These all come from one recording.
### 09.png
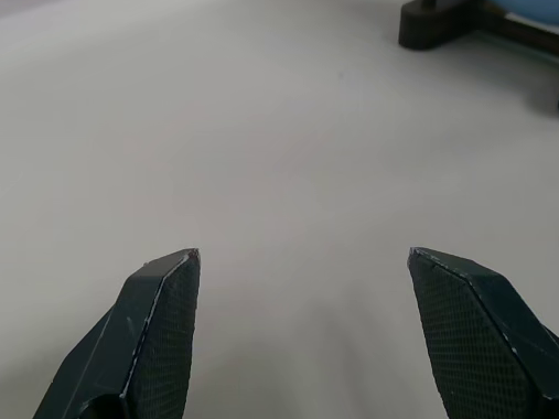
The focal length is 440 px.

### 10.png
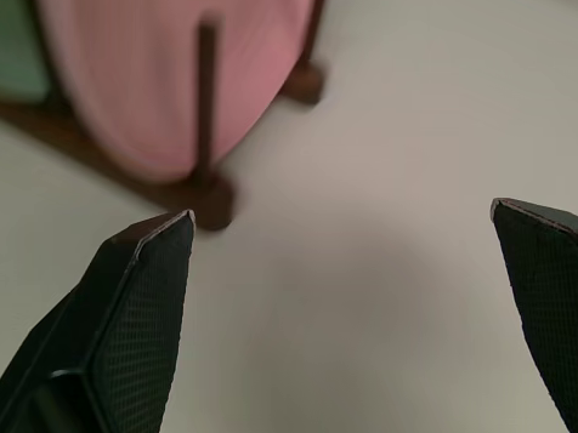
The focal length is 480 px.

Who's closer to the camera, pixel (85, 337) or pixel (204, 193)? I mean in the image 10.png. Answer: pixel (85, 337)
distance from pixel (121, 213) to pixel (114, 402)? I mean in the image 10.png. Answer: about 154 mm
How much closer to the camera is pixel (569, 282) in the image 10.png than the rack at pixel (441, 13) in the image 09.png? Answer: 159 mm
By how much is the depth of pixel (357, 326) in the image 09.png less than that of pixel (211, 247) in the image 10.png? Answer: 89 mm
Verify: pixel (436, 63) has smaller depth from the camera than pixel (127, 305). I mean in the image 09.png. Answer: no
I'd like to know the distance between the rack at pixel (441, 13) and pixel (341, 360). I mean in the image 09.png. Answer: about 199 mm
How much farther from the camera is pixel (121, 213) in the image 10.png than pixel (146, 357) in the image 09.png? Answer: 144 mm
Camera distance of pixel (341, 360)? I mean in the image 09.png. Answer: about 110 mm
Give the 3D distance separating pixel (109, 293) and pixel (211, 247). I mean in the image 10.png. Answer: about 138 mm
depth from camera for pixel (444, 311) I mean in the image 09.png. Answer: about 85 mm
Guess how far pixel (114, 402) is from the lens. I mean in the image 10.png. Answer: about 64 mm
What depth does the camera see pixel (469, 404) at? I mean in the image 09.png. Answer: about 74 mm
